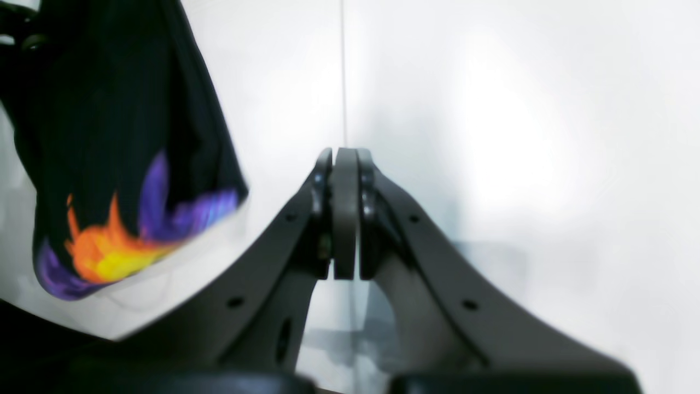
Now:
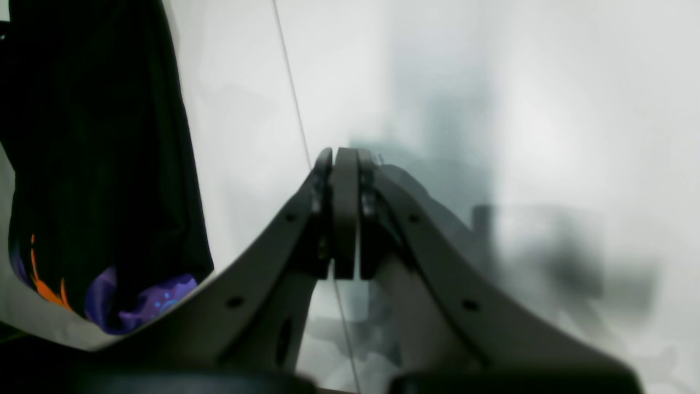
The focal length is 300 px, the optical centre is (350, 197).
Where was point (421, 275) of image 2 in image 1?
on the gripper
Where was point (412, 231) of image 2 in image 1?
on the gripper
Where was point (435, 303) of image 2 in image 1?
on the gripper
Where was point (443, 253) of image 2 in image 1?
on the gripper
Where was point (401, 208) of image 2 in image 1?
on the gripper
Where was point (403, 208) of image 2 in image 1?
on the gripper
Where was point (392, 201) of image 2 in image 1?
on the gripper
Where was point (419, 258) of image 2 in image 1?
on the gripper
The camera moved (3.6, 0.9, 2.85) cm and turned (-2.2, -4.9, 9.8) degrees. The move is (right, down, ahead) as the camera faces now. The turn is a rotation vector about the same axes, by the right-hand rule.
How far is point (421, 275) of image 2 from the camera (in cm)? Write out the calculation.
In image 1: it moves with the camera, so can't triangulate
Depth: about 6.6 cm
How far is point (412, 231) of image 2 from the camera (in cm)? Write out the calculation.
In image 1: it moves with the camera, so can't triangulate
Depth: about 7.8 cm
